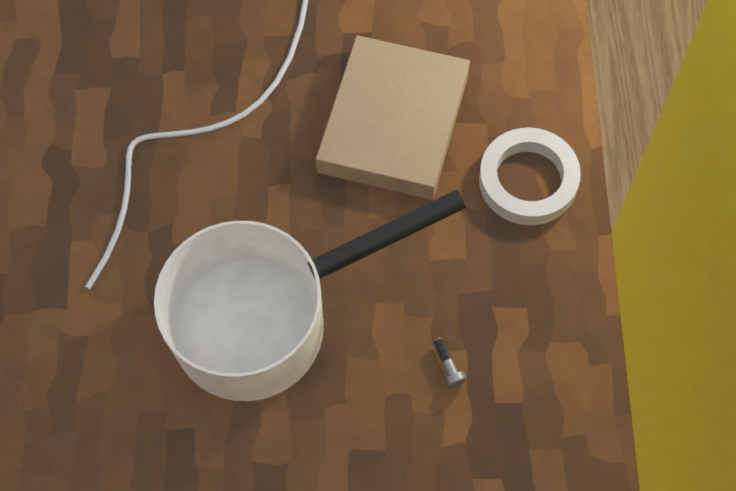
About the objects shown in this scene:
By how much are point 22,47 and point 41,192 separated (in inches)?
8.01

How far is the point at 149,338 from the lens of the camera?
4.184 feet

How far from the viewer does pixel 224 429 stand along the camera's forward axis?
1.233m

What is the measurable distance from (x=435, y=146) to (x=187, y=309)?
1.088 ft

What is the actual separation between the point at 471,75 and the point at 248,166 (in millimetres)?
290

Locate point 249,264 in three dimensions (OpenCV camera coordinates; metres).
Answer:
(-0.132, 0.021, 1.304)

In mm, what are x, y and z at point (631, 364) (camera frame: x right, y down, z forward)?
(472, 214, 2099)

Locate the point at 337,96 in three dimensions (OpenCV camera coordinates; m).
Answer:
(-0.035, -0.173, 1.356)

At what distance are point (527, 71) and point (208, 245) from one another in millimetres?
445

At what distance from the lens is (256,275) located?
1299 millimetres

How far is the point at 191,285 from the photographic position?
1.291m

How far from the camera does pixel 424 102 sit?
4.430 feet

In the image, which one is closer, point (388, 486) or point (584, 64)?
point (388, 486)

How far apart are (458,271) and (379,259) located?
8.9 cm

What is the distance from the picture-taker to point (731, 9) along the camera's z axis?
1466mm

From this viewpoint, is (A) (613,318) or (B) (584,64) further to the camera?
(B) (584,64)

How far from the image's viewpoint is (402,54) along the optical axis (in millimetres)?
1377

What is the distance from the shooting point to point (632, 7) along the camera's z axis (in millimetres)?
2564

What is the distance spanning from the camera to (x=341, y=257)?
1202 millimetres

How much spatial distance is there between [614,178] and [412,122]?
1.149 meters
